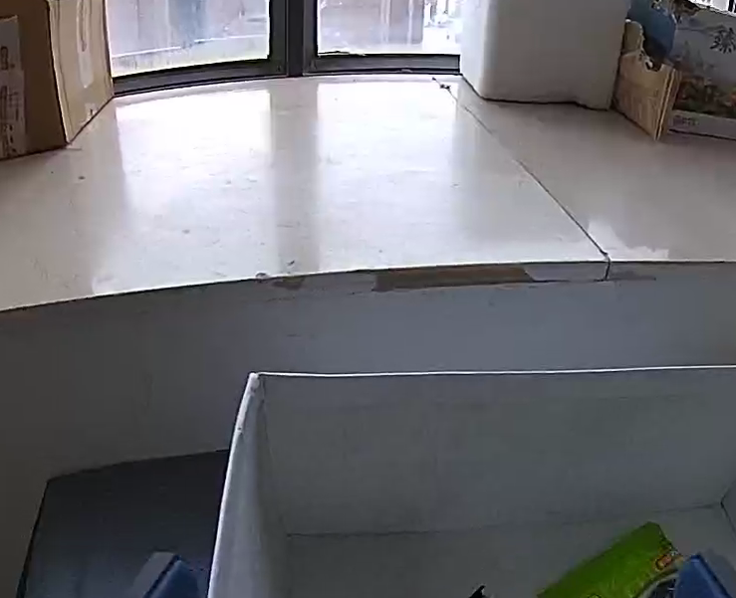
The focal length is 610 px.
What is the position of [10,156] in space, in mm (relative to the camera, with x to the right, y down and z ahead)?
(-379, -161, 557)

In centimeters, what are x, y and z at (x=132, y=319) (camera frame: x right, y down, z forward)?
(-13.2, 0.9, 32.6)

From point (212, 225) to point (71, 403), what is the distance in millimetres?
144

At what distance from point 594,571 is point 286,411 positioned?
0.610 ft

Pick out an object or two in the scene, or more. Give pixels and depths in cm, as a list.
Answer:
- dark grey tabletop [105, 522]: 34.0 cm
- pale windowsill [304, 194]: 42.8 cm
- white foam block [543, 25]: 61.6 cm

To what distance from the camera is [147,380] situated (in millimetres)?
347

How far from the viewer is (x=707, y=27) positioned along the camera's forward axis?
1.814 ft

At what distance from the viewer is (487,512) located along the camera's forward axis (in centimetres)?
31.8

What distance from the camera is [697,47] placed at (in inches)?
22.33

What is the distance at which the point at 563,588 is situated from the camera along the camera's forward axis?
28.5 cm

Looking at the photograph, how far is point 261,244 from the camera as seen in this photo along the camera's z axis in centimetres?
36.1

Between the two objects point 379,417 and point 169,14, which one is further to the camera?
point 169,14

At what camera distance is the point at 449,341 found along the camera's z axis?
0.360 meters

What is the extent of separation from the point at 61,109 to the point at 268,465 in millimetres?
462

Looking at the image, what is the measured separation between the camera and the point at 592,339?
14.71 inches

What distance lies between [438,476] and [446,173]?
9.74 inches

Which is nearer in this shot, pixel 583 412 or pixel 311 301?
pixel 583 412

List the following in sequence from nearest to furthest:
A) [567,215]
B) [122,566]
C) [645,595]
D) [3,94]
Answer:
1. [645,595]
2. [122,566]
3. [567,215]
4. [3,94]
